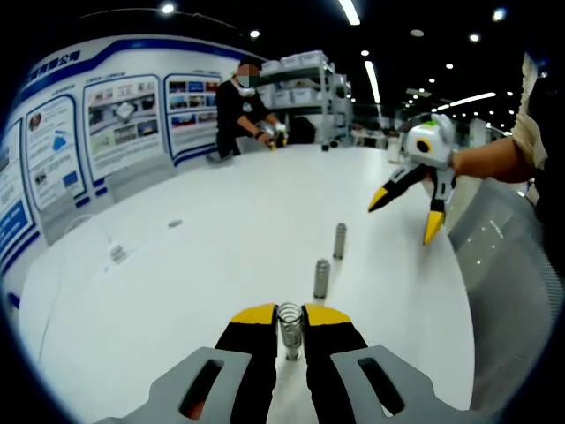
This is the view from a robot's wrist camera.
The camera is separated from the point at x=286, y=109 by 2425 mm.
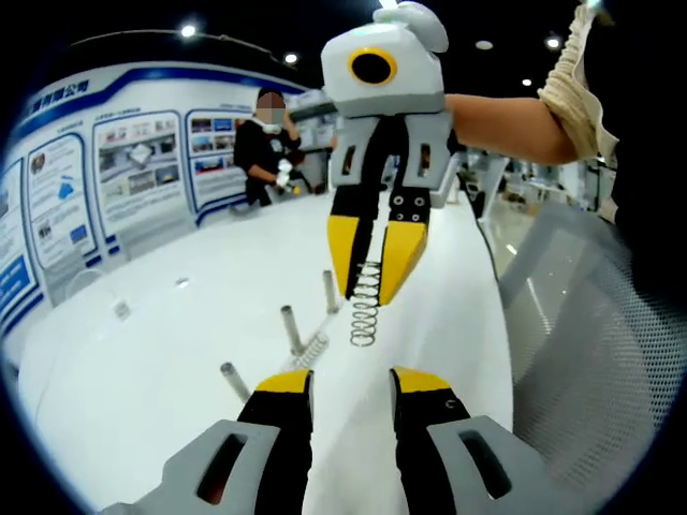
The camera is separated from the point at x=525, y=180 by 3510 mm.
